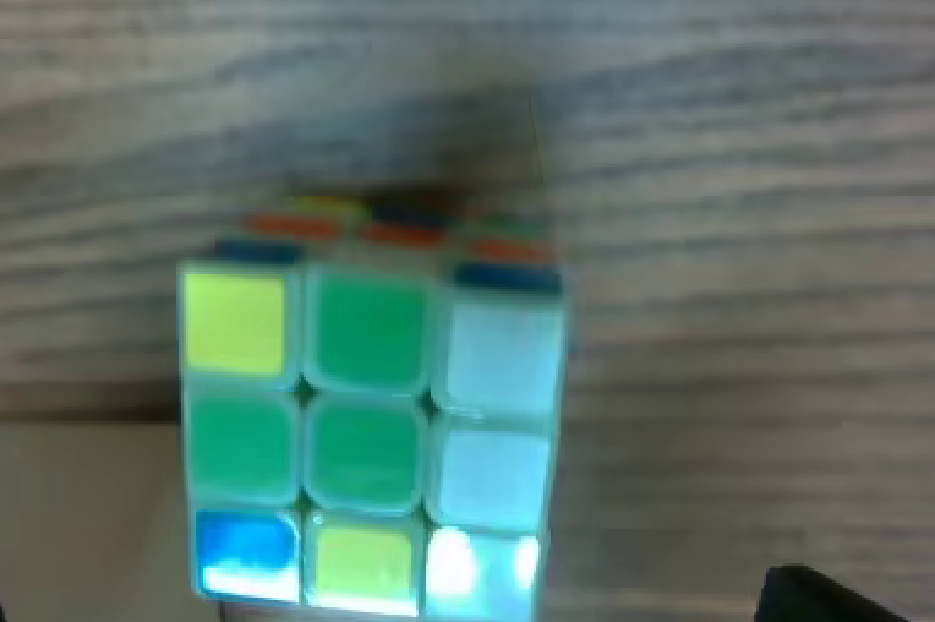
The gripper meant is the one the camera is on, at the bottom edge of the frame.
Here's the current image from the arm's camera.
What's the distance from the claw tips to the cube near 483,566 (inches)? The fingertips are 1.3 inches from the cube near 483,566.
